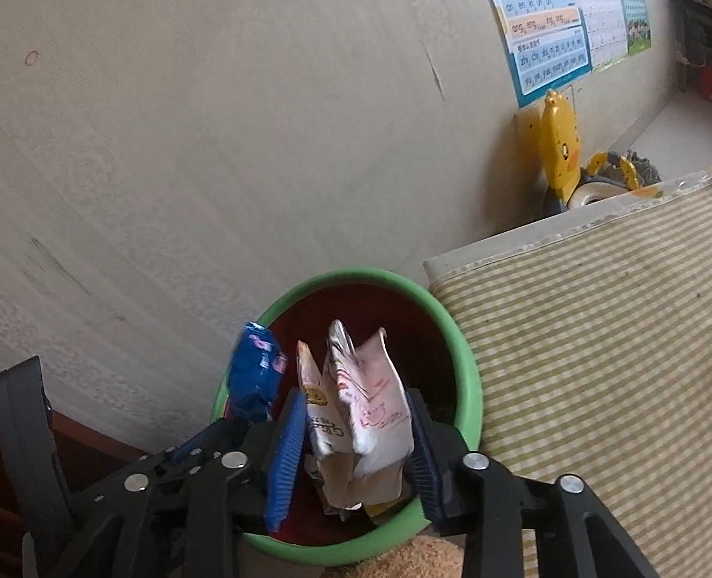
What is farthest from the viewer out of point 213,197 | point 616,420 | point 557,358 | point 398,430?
point 213,197

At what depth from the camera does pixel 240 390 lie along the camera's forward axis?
208mm

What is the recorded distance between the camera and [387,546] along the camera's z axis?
0.491ft

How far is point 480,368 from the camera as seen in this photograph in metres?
0.232

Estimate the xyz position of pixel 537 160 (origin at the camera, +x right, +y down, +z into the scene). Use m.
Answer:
(0.427, -0.314, 0.657)

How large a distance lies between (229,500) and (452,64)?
1.936 ft

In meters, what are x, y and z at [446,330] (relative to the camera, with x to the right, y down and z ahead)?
(0.062, 0.028, 0.220)

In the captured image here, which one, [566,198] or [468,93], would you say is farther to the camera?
[566,198]

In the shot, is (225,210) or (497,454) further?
(225,210)

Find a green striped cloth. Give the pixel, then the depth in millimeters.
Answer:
(593, 358), 196 millimeters

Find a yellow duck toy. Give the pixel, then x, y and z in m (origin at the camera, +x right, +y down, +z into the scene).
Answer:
(559, 139), at (0.404, -0.309, 0.519)

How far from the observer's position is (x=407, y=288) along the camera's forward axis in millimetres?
251

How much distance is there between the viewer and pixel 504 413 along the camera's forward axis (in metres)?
0.204

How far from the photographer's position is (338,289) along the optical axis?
0.302 m

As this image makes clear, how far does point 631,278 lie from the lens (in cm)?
21.5

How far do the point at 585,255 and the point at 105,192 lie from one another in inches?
20.43

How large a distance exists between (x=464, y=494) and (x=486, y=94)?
63.2 centimetres

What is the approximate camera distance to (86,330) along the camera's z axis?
1.200 feet

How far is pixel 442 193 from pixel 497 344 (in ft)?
1.333
